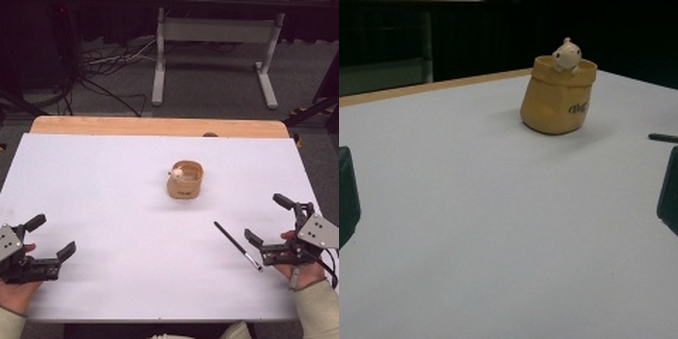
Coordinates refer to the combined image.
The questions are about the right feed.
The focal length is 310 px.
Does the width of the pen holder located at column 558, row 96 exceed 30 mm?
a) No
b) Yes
b
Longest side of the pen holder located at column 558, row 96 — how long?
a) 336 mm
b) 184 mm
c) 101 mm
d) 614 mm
c
